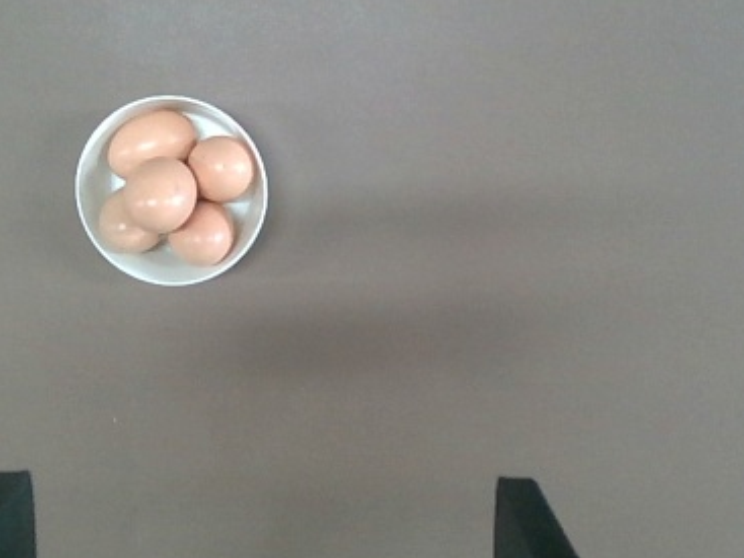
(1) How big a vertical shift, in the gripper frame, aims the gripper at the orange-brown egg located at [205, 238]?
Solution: 4 mm up
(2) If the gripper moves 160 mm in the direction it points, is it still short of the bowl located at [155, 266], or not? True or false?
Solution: True
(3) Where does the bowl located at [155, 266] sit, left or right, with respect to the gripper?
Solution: Left
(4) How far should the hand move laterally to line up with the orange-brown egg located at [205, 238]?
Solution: 60 mm left
